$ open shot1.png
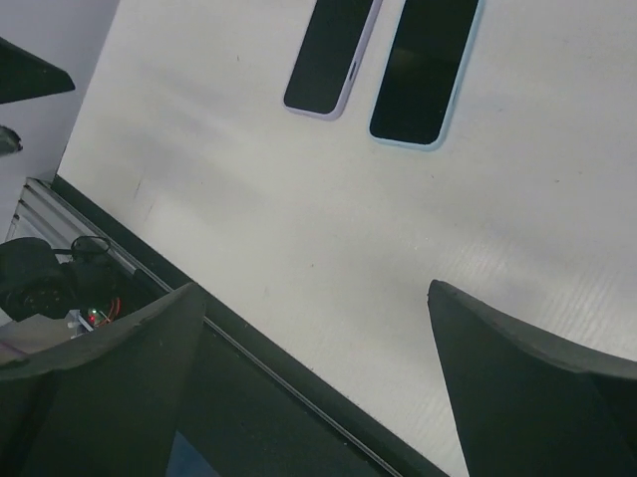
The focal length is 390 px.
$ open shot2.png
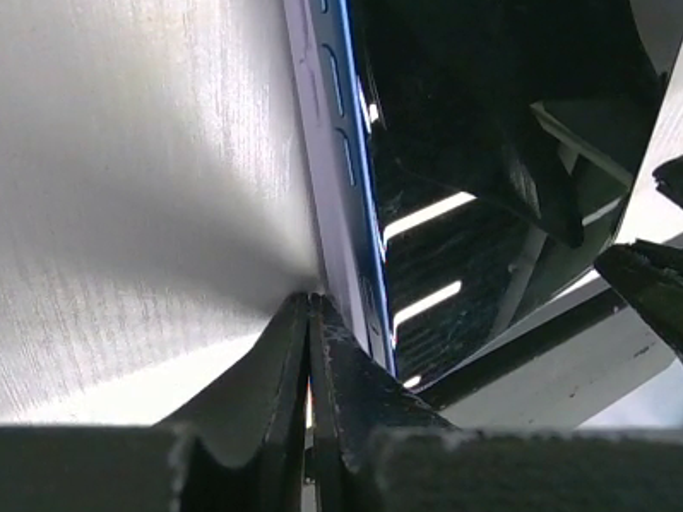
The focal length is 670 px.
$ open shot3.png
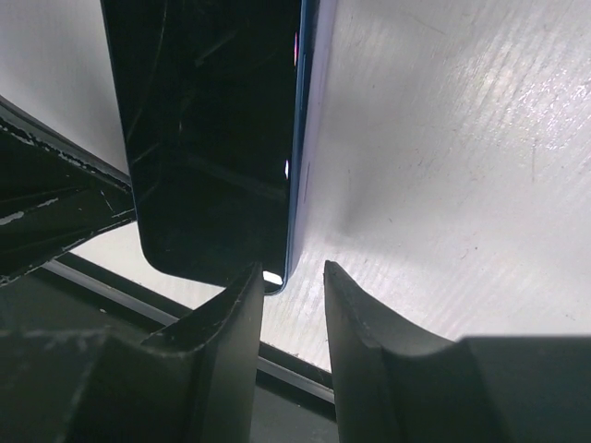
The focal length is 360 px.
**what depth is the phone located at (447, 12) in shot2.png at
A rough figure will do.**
111 mm

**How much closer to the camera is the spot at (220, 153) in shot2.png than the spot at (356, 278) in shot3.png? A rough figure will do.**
68 mm

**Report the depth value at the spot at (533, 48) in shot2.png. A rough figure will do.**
129 mm

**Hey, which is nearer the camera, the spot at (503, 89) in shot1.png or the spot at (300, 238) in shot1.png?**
the spot at (503, 89) in shot1.png

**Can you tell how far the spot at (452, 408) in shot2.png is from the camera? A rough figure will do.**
251 mm

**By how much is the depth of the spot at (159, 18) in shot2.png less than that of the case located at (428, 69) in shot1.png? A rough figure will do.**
284 mm

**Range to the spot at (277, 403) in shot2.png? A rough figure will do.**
86 mm

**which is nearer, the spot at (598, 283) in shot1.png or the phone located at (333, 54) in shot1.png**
the spot at (598, 283) in shot1.png

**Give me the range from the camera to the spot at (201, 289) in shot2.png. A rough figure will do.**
123 mm

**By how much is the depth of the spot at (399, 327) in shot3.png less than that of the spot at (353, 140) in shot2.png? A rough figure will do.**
38 mm

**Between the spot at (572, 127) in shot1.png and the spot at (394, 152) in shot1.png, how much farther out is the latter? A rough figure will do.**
68 mm

